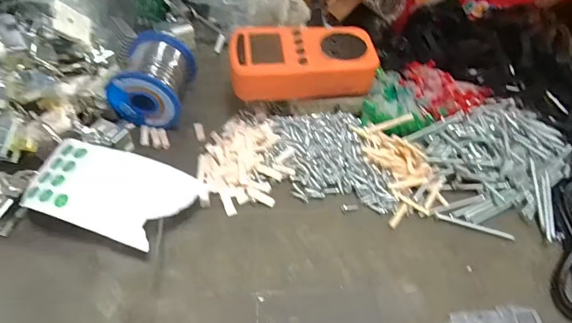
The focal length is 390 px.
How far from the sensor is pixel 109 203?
0.904 feet

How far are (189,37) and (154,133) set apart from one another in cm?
13.3

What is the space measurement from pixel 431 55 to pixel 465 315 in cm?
26.5

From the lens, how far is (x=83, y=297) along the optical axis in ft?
0.876

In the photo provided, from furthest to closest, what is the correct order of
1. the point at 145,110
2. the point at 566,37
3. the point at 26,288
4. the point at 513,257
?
the point at 566,37 > the point at 145,110 > the point at 513,257 > the point at 26,288

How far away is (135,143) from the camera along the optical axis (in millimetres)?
351

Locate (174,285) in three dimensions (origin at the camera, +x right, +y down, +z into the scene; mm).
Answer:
(-79, 87, 273)

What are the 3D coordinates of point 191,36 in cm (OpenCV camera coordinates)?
(-10.4, -13.7, 42.7)

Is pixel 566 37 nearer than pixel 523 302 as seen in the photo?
No

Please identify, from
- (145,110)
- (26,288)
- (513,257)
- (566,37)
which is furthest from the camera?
(566,37)

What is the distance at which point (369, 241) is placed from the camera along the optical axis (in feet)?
1.003

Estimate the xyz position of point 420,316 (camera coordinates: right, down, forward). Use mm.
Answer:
(94, 108, 271)

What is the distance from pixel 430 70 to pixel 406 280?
204 millimetres

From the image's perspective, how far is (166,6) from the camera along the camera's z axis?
16.70 inches

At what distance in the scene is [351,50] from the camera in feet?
1.141

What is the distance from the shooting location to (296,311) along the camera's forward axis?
0.886ft

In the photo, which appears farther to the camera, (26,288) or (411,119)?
(411,119)

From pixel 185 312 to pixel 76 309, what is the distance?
0.074 meters

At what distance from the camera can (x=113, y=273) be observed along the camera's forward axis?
0.276 m

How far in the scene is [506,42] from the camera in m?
0.416

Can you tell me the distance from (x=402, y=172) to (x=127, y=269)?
231mm

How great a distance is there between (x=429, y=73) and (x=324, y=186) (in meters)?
0.159

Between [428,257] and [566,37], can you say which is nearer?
[428,257]
